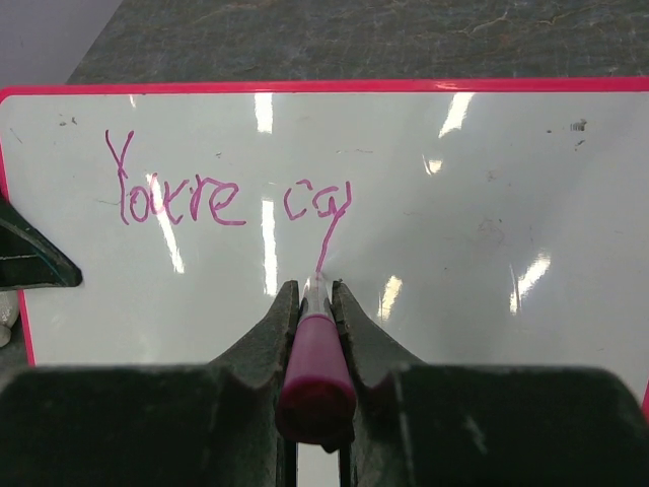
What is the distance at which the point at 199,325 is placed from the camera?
0.854ft

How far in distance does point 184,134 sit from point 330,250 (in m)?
0.111

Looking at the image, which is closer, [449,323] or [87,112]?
[449,323]

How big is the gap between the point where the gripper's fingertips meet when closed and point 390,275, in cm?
7.4

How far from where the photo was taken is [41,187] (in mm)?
280

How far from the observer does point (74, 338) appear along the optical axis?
30.2 centimetres

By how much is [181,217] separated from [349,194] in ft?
0.360

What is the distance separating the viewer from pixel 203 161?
0.234 meters

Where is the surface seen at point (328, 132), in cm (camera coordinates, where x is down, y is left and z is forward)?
(-5.8, -0.3, 20.7)

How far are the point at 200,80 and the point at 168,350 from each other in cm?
39.1

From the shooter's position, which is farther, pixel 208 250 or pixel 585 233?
pixel 208 250

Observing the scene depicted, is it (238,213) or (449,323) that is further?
(238,213)

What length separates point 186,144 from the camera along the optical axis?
23.5 centimetres

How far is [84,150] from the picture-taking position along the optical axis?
26.0 cm

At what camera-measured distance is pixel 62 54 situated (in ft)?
2.222

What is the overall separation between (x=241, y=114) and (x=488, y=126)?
0.128 metres

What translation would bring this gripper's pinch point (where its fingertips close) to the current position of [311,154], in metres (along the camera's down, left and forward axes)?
(-0.066, 0.004, 0.063)

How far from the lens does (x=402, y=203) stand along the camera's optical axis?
203mm

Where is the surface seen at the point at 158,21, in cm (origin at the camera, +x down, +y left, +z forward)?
(-34.6, 25.6, 61.0)

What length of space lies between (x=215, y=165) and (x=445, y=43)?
0.323m

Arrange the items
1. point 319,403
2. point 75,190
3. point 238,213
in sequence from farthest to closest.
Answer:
point 75,190, point 238,213, point 319,403

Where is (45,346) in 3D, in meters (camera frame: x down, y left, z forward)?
(0.082, 0.223, 0.315)

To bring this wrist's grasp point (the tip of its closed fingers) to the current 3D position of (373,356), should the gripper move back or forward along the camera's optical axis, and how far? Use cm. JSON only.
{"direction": "back", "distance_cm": 6.7}

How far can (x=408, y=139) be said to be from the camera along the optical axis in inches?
7.68

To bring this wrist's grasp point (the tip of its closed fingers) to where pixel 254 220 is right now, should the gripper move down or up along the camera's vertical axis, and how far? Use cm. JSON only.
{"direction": "up", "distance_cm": 3.2}

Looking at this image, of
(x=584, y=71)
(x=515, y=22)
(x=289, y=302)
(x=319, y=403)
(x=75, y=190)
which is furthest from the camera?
(x=515, y=22)

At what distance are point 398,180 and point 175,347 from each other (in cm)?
18.7
